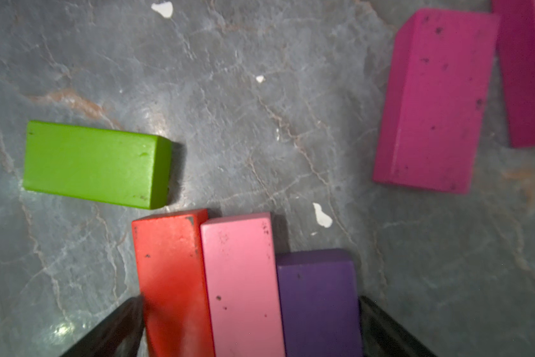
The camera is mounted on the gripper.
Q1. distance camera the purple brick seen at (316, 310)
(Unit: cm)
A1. 8.4 cm

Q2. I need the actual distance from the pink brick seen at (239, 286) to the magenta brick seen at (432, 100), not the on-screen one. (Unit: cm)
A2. 9.7 cm

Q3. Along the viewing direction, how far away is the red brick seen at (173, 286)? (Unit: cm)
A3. 8.7 cm

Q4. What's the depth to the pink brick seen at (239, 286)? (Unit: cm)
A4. 8.5 cm

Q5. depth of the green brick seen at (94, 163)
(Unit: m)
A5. 0.091 m

